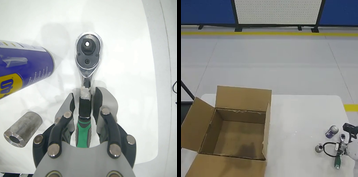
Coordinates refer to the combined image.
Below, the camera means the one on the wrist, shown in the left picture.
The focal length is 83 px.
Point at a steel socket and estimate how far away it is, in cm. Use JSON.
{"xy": [22, 129], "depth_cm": 12.6}
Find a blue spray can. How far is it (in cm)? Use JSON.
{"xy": [14, 71], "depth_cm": 5.8}
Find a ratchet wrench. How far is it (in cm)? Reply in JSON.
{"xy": [88, 56], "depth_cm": 8.8}
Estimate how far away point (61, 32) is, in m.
0.10
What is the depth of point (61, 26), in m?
0.10
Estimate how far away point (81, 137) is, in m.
0.12
